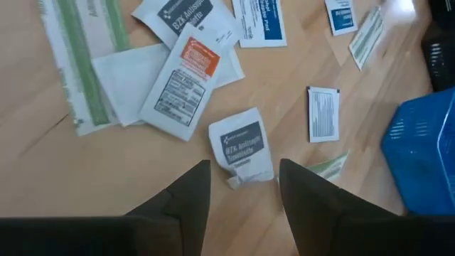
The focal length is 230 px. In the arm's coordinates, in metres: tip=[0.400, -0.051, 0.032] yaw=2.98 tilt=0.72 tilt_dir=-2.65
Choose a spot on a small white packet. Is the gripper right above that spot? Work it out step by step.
Small white packet: at (242, 151)
Going straight down, the gripper lands at: (204, 161)
Offset right in the image ≈ 0.026 m
Offset up in the image ≈ 0.006 m
Image right, in the arm's axes = (cos(yaw), sin(yaw)) = (cos(2.98), sin(2.98)) = (-0.987, 0.161)
Image up, in the arm's axes = (-sin(yaw), cos(yaw)) = (-0.161, -0.987)
Move = offset right · image right + offset up · image up = 0.026 · (-0.987, 0.161) + 0.006 · (-0.161, -0.987) = (-0.027, -0.002) m
Goal = tip + move = (0.400, -0.051) + (-0.027, -0.002) = (0.373, -0.053) m
Distance to move = √((-0.027)² + (-0.002)²) = 0.027 m
Lined up (within 0.02 m)? 0.027 ≥ 0.02, so no
